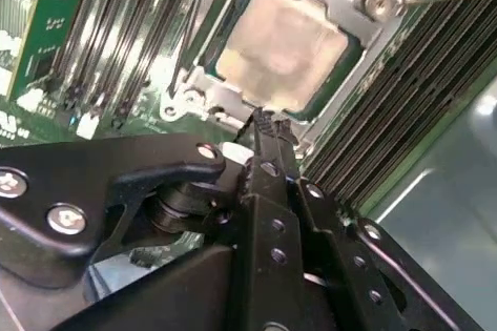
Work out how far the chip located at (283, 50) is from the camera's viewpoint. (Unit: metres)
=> Around 0.165 metres.
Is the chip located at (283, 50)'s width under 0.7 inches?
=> Nope.
